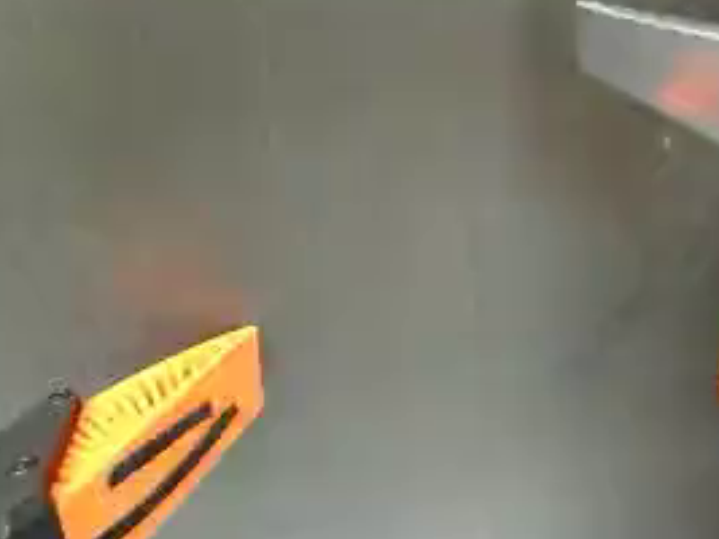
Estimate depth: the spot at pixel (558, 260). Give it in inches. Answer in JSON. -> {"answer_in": 11.1}
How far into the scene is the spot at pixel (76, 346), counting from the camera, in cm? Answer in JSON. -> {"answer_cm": 24.1}
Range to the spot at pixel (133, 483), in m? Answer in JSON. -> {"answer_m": 0.149}
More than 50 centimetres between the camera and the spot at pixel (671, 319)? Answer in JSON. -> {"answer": false}
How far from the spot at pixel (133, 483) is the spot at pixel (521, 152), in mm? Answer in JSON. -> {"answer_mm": 173}
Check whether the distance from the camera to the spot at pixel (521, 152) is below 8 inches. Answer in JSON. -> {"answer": false}
